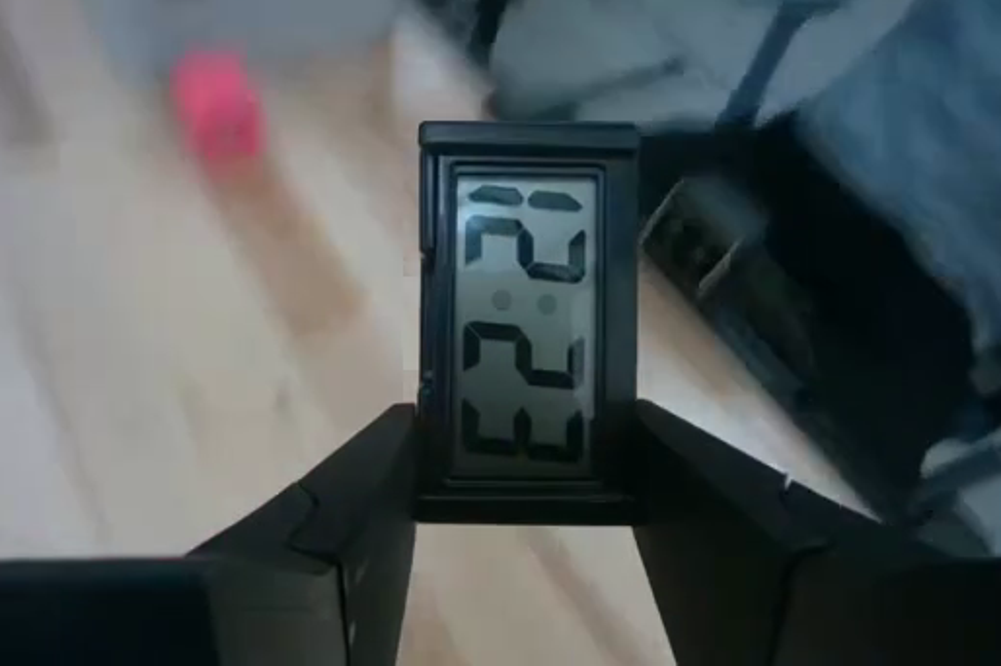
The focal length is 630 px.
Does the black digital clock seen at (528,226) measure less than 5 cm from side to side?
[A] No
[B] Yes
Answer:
B
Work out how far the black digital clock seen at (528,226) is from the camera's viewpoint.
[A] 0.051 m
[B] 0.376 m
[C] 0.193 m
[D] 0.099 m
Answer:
D
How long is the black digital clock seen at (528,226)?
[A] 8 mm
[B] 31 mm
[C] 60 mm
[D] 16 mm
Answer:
C
